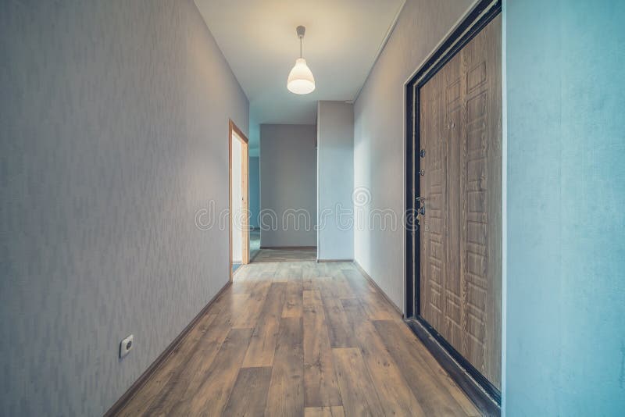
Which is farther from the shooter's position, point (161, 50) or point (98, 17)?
point (161, 50)

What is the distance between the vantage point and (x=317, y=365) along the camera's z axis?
64.6 inches

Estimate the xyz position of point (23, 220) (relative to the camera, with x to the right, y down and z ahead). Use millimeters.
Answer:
(-925, 39, 846)

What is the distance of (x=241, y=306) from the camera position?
2.66 metres

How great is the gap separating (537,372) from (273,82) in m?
4.07

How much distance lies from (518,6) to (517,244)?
0.95 meters

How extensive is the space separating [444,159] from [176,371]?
7.14 ft

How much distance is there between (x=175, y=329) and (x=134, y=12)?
1.99 m

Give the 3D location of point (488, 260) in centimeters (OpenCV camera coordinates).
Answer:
(91, 27, 136)

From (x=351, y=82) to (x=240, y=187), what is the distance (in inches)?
98.3

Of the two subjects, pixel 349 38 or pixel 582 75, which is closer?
pixel 582 75

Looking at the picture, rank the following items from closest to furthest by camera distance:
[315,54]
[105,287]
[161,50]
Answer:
[105,287]
[161,50]
[315,54]

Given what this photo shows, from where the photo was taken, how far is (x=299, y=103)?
15.9 ft

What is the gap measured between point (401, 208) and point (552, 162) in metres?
1.49

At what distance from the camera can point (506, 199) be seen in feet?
3.74

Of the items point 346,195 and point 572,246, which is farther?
point 346,195

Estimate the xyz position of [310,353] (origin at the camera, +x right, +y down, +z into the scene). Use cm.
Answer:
(-1, 98, 178)

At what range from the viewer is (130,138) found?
1410 millimetres

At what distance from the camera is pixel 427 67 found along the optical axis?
1.99m

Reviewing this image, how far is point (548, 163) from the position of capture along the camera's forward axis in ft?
3.11

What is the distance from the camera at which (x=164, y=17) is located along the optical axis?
1.78 meters

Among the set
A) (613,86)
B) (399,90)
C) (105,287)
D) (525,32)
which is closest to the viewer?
(613,86)

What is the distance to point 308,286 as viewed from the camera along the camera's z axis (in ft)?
10.9
